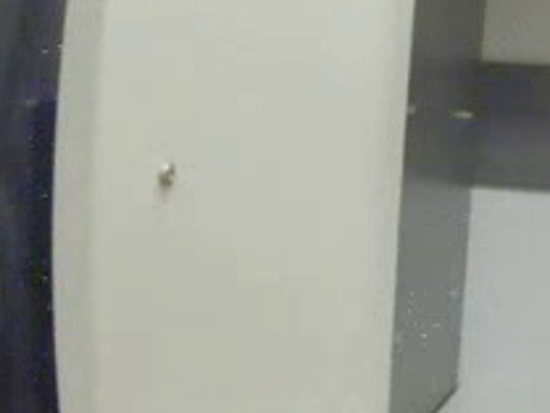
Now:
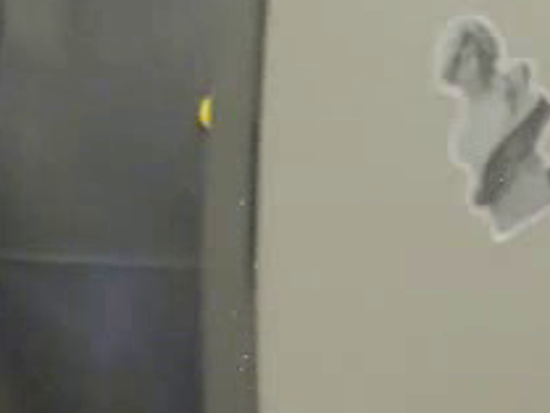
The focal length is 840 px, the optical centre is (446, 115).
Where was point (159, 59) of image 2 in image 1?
hidden
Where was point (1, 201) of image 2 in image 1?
hidden
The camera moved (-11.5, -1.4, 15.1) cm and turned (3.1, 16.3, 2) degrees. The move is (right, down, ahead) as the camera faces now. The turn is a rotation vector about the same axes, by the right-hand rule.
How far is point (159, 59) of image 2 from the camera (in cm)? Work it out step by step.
Same point in image 1: hidden, so can't triangulate
Depth by eye ~ 84.7 cm
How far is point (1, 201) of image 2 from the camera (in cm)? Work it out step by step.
Same point in image 1: hidden, so can't triangulate
Depth by eye ~ 76.5 cm
